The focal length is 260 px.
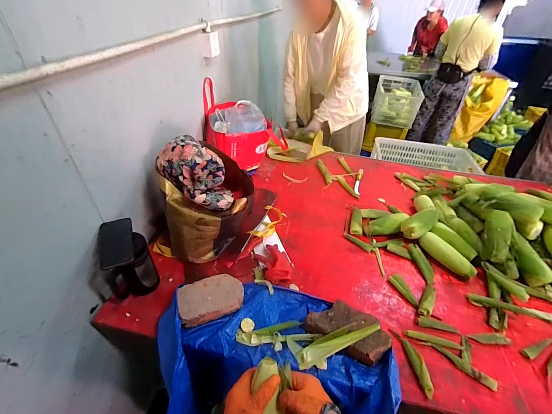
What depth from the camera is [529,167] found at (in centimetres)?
154.9

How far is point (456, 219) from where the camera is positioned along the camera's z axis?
1.04 metres

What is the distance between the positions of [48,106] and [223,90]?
993 mm

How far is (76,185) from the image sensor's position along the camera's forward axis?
63.7 cm

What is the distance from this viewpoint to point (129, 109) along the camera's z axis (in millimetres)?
761

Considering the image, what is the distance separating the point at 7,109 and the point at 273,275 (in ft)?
2.31

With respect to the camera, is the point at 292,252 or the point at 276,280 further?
the point at 292,252

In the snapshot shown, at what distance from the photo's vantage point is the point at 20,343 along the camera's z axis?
0.56 metres

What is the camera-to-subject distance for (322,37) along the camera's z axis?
144.9 centimetres

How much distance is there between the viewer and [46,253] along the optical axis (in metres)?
0.59

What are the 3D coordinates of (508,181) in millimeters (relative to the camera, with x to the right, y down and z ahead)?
(1343, -148, 1530)

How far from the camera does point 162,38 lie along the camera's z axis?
0.83m

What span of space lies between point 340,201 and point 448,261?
46.9 centimetres

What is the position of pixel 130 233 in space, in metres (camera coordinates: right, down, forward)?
(-0.391, 0.071, 0.710)

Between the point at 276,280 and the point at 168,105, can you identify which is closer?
the point at 276,280

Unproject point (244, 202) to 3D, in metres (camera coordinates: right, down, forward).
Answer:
(-0.091, -0.014, 0.765)

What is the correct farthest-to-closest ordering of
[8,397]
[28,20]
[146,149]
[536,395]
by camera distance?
[146,149] → [536,395] → [8,397] → [28,20]

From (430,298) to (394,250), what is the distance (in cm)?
22.2

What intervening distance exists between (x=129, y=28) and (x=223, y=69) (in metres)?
0.70

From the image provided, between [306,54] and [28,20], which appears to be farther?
[306,54]

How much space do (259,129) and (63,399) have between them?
3.689ft

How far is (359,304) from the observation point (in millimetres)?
800

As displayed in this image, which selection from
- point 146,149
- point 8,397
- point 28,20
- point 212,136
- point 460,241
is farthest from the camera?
point 212,136
